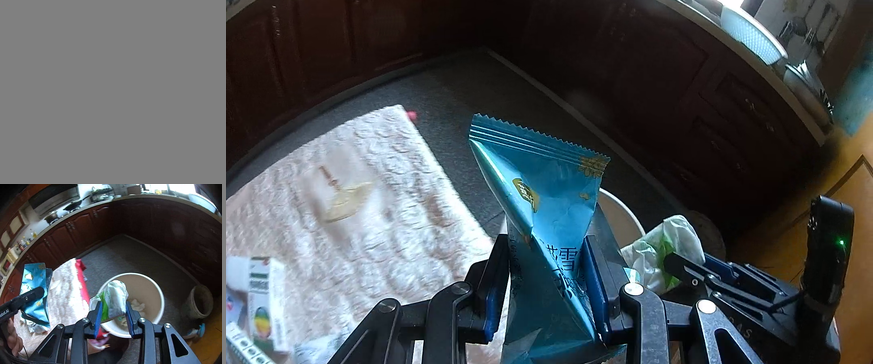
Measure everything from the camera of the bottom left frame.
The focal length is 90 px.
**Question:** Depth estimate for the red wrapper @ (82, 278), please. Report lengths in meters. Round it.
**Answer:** 0.38m

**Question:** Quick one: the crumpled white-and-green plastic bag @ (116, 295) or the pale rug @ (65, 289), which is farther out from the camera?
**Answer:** the pale rug

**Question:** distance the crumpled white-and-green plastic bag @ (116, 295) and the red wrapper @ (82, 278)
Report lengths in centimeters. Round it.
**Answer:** 31cm

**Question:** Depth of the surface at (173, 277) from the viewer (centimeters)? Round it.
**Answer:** 77cm

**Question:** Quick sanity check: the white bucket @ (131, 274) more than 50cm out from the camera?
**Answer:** no

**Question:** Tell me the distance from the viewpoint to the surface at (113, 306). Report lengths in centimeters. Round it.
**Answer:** 11cm

